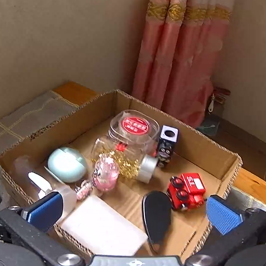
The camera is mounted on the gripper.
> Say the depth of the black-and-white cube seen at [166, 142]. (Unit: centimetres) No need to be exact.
about 34 centimetres
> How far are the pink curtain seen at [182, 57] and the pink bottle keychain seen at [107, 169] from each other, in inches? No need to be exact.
about 22 inches
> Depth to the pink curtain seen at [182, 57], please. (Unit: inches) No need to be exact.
about 27 inches
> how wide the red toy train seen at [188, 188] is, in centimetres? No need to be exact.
about 5 centimetres
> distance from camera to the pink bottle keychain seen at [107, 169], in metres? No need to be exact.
about 0.29 metres
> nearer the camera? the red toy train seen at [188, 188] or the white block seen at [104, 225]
the white block
